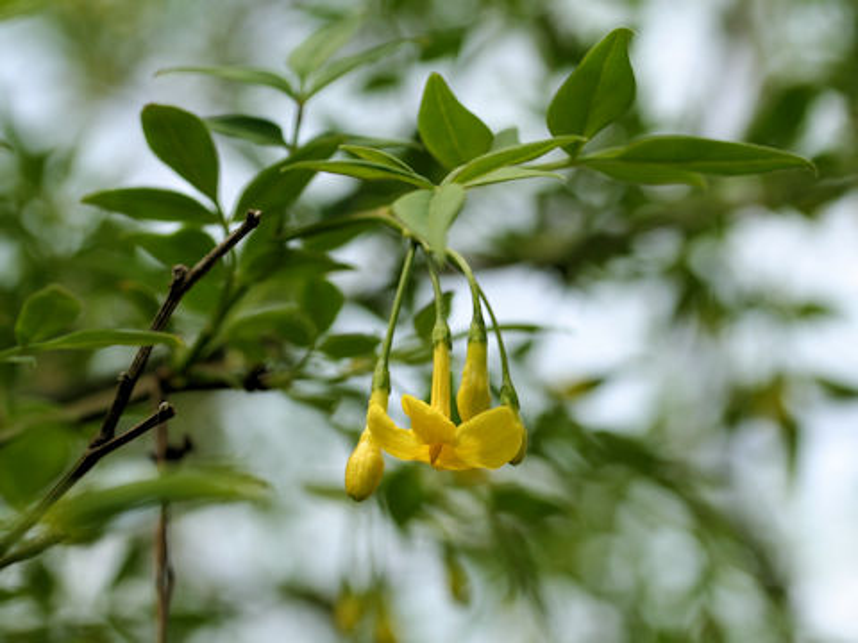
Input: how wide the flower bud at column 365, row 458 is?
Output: 3 millimeters
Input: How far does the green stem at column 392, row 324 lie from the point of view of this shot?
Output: 131 millimeters
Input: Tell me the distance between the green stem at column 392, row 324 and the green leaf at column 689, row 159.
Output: 33 millimeters
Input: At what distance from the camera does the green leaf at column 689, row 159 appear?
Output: 132 millimeters
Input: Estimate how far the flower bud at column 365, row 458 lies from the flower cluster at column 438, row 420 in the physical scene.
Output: 9 millimeters
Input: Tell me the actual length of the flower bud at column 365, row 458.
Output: 11 millimeters
